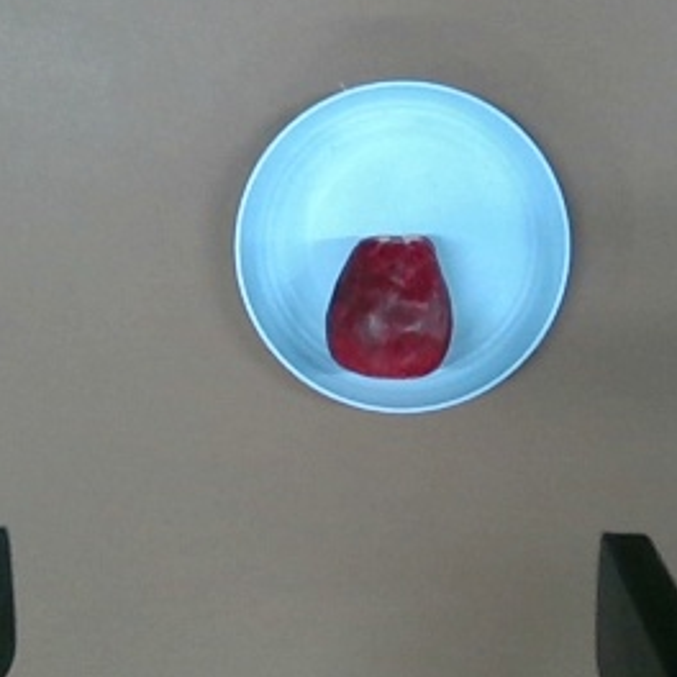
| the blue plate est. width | 19.7 centimetres |
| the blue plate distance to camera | 60.5 centimetres |
